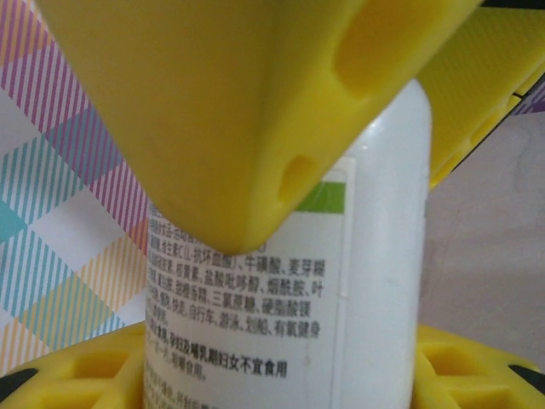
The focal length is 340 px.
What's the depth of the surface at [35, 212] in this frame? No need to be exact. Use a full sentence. Looking through the camera, the surface at [35, 212] is about 45 centimeters away.
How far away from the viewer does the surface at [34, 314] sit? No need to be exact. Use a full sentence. The distance from the camera to the surface at [34, 314] is 45 centimeters.
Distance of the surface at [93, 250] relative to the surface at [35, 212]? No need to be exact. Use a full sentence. As the crow flies, the surface at [35, 212] to the surface at [93, 250] is 9 centimeters.
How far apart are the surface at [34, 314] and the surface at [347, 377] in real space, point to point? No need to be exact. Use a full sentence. A string stretched from the surface at [34, 314] to the surface at [347, 377] would measure 54 centimeters.
